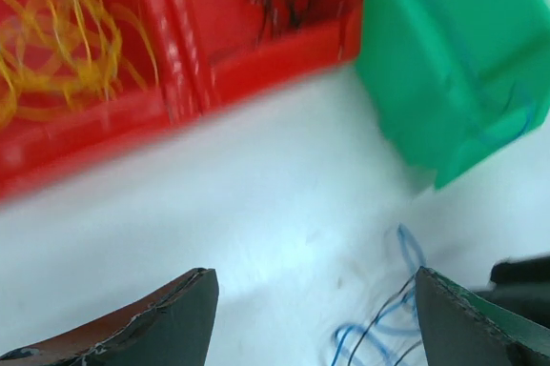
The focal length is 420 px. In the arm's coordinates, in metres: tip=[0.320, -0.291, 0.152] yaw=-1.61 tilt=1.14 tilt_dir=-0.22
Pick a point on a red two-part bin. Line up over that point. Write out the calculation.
Red two-part bin: pixel (216, 25)
Going straight down, the gripper lands at: (240, 298)
Offset right in the image ≈ -0.026 m
Offset up in the image ≈ 0.187 m
Image right, in the arm's axes = (cos(yaw), sin(yaw)) = (cos(-1.61), sin(-1.61)) = (-0.039, -0.999)
Image up, in the arm's axes = (-sin(yaw), cos(yaw)) = (0.999, -0.039)
Move = offset right × image right + offset up × image up = -0.026 × (-0.039, -0.999) + 0.187 × (0.999, -0.039) = (0.188, 0.019) m
New position = tip + move = (0.320, -0.291) + (0.188, 0.019) = (0.508, -0.272) m
Length of the move = √(0.188² + 0.019²) = 0.189 m
Lined up before moving (within 0.02 m)? 0.189 ≥ 0.02, so no
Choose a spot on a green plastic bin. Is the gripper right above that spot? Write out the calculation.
Green plastic bin: pixel (466, 53)
Going straight down, the gripper lands at: (240, 298)
Offset right in the image ≈ 0.176 m
Offset up in the image ≈ 0.205 m
Image right, in the arm's axes = (cos(yaw), sin(yaw)) = (cos(-1.61), sin(-1.61)) = (-0.039, -0.999)
Image up, in the arm's axes = (-sin(yaw), cos(yaw)) = (0.999, -0.039)
Move = offset right × image right + offset up × image up = 0.176 × (-0.039, -0.999) + 0.205 × (0.999, -0.039) = (0.198, -0.184) m
New position = tip + move = (0.320, -0.291) + (0.198, -0.184) = (0.518, -0.475) m
Length of the move = √(0.198² + (-0.184)²) = 0.270 m
Lined up (within 0.02 m)? 0.270 ≥ 0.02, so no
